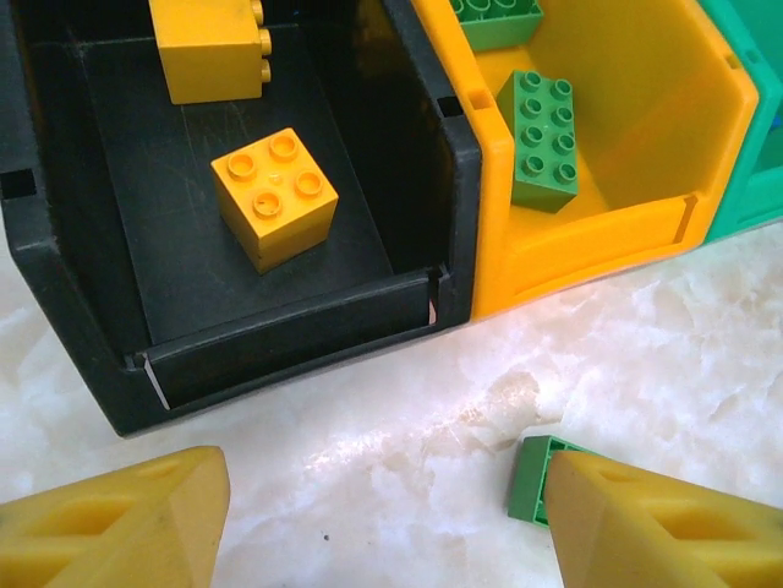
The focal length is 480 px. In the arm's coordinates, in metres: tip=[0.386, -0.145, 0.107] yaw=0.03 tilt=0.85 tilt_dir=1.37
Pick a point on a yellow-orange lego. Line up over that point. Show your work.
Yellow-orange lego: at (275, 196)
Where the gripper would land: (321, 476)
Error right in the picture: about -0.026 m
Error up in the picture: about 0.086 m
Picture right, in the arm's axes = (cos(yaw), sin(yaw)) = (cos(0.03), sin(0.03)) = (1.000, 0.030)
Picture up, in the arm's axes = (-sin(yaw), cos(yaw)) = (-0.030, 1.000)
Move = error right * picture right + error up * picture up = -0.026 * (1.000, 0.030) + 0.086 * (-0.030, 1.000) = (-0.029, 0.085) m
Target = tip + move = (0.386, -0.145) + (-0.029, 0.085) = (0.357, -0.060) m
Distance to move = sqrt((-0.029)^2 + 0.085^2) = 0.090 m
Lined up before moving (within 0.02 m)? 0.090 >= 0.02, so no
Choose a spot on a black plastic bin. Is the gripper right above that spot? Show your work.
Black plastic bin: at (169, 325)
Where the gripper would land: (321, 476)
Error right in the picture: about -0.060 m
Error up in the picture: about 0.052 m
Picture right, in the arm's axes = (cos(yaw), sin(yaw)) = (cos(0.03), sin(0.03)) = (1.000, 0.030)
Picture up, in the arm's axes = (-sin(yaw), cos(yaw)) = (-0.030, 1.000)
Move = error right * picture right + error up * picture up = -0.060 * (1.000, 0.030) + 0.052 * (-0.030, 1.000) = (-0.062, 0.050) m
Target = tip + move = (0.386, -0.145) + (-0.062, 0.050) = (0.324, -0.095) m
Distance to move = sqrt((-0.062)^2 + 0.050^2) = 0.080 m
Lined up (within 0.02 m)? 0.080 >= 0.02, so no
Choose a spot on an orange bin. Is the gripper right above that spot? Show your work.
Orange bin: at (664, 94)
Where the gripper would land: (321, 476)
Error right in the picture: about 0.128 m
Error up in the picture: about 0.151 m
Picture right, in the arm's axes = (cos(yaw), sin(yaw)) = (cos(0.03), sin(0.03)) = (1.000, 0.030)
Picture up, in the arm's axes = (-sin(yaw), cos(yaw)) = (-0.030, 1.000)
Move = error right * picture right + error up * picture up = 0.128 * (1.000, 0.030) + 0.151 * (-0.030, 1.000) = (0.123, 0.155) m
Target = tip + move = (0.386, -0.145) + (0.123, 0.155) = (0.509, 0.010) m
Distance to move = sqrt(0.123^2 + 0.155^2) = 0.198 m
Lined up (within 0.02 m)? 0.198 >= 0.02, so no
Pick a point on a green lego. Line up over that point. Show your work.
Green lego: at (534, 103)
Where the gripper would land: (321, 476)
Error right in the picture: about 0.087 m
Error up in the picture: about 0.164 m
Picture right, in the arm's axes = (cos(yaw), sin(yaw)) = (cos(0.03), sin(0.03)) = (1.000, 0.030)
Picture up, in the arm's axes = (-sin(yaw), cos(yaw)) = (-0.030, 1.000)
Move = error right * picture right + error up * picture up = 0.087 * (1.000, 0.030) + 0.164 * (-0.030, 1.000) = (0.082, 0.167) m
Target = tip + move = (0.386, -0.145) + (0.082, 0.167) = (0.468, 0.022) m
Distance to move = sqrt(0.082^2 + 0.167^2) = 0.186 m
Lined up before moving (within 0.02 m)? 0.186 >= 0.02, so no
